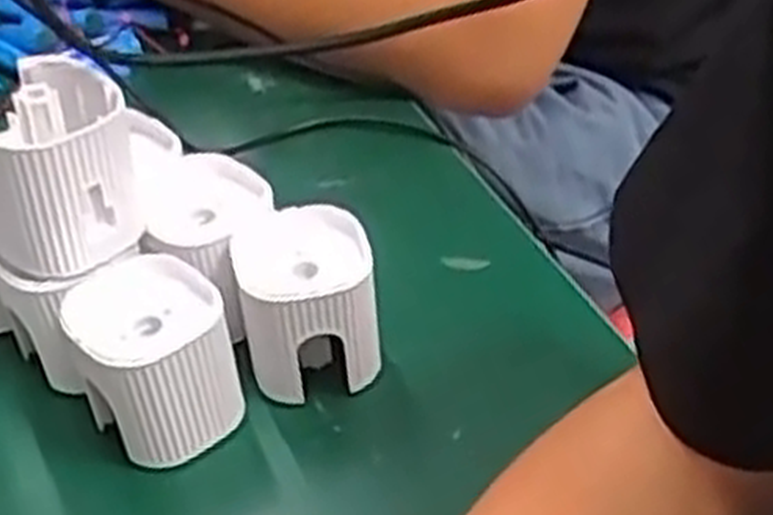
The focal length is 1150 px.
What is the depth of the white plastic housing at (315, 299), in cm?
48.7
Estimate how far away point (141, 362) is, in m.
0.435
